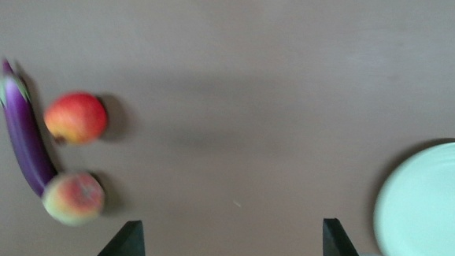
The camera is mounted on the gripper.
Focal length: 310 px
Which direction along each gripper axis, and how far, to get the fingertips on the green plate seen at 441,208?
Right by 28.0 centimeters, down by 10.4 centimeters, forward by 25.4 centimeters.

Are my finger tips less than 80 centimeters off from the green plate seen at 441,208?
Yes.

